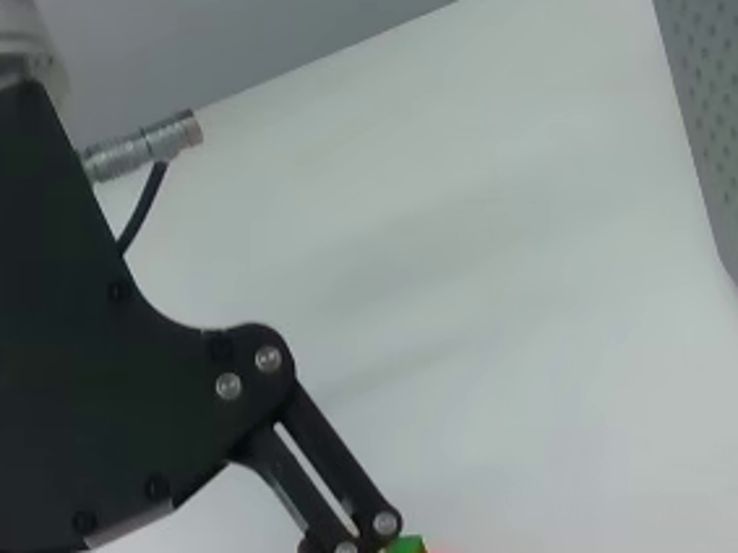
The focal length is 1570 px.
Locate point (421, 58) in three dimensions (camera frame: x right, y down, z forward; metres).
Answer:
(0.024, -0.100, 0.723)

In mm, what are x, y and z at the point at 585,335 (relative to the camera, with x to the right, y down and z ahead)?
(69, 19, 508)

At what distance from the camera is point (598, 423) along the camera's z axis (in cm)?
47.0

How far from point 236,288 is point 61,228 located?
0.264 m

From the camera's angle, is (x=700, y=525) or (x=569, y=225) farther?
(x=569, y=225)

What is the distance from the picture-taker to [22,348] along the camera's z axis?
334 millimetres

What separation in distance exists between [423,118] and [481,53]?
0.179 ft

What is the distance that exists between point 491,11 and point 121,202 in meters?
0.196

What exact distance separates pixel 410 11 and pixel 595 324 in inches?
16.26

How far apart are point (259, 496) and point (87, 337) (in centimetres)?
16.6

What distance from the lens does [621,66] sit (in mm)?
654

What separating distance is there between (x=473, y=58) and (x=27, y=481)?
16.36 inches

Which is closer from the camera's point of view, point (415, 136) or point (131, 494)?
point (131, 494)

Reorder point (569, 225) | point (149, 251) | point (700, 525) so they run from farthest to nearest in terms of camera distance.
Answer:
point (149, 251)
point (569, 225)
point (700, 525)

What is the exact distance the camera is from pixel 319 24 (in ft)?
2.897

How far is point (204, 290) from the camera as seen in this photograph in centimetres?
60.6

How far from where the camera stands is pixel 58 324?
1.102ft

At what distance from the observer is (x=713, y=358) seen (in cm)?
47.9

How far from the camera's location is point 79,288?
0.337m

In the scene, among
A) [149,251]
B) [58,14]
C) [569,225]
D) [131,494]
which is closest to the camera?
[131,494]

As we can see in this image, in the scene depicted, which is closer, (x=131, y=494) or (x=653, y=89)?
(x=131, y=494)

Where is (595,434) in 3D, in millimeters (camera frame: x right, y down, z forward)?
(66, 46, 467)

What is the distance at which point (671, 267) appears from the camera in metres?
0.524
